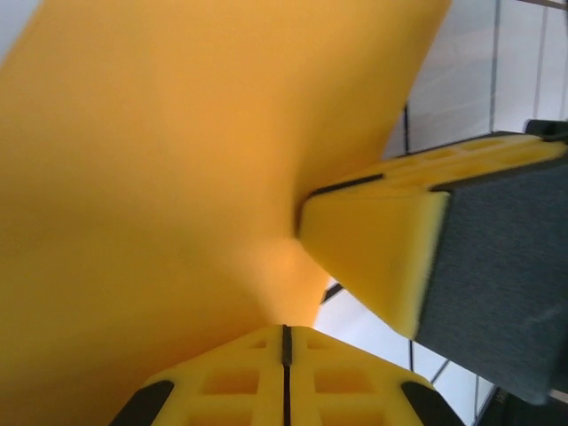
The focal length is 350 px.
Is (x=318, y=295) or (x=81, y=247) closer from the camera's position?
(x=81, y=247)

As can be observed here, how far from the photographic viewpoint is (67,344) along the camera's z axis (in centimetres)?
6.5

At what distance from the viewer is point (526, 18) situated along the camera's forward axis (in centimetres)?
22.0

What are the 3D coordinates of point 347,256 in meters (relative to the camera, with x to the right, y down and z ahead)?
(0.016, 0.011, 0.089)

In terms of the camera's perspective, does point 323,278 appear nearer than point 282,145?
No

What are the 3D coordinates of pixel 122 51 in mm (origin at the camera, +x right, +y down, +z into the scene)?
(-29, -30, 64)

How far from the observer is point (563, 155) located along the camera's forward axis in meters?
0.072

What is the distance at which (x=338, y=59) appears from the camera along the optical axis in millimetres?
104

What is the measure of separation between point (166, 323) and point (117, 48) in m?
0.057

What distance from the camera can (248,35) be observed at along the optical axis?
0.082 metres

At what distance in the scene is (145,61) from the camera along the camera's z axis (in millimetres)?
67

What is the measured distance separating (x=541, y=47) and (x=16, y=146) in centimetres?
32.4

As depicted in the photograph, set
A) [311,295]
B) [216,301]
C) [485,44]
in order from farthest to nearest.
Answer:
1. [485,44]
2. [311,295]
3. [216,301]

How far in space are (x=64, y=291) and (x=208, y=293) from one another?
3.1 centimetres

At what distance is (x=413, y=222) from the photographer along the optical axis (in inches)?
2.90

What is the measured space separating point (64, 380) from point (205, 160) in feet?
0.168

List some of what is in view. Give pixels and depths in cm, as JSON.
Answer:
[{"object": "paper", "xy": [160, 160], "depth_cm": 7.2}]

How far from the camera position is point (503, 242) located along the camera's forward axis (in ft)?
0.231
